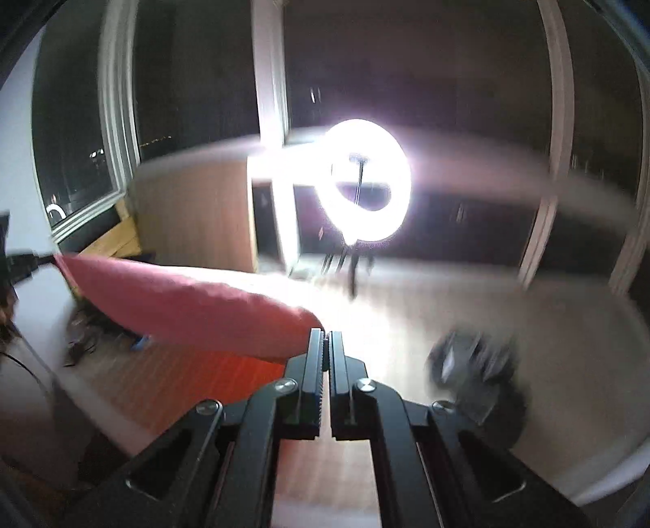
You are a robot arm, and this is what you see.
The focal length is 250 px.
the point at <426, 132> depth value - 589 mm
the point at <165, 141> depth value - 696 mm
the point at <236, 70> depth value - 534 mm
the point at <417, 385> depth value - 513 mm
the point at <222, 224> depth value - 747 mm
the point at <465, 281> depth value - 795 mm
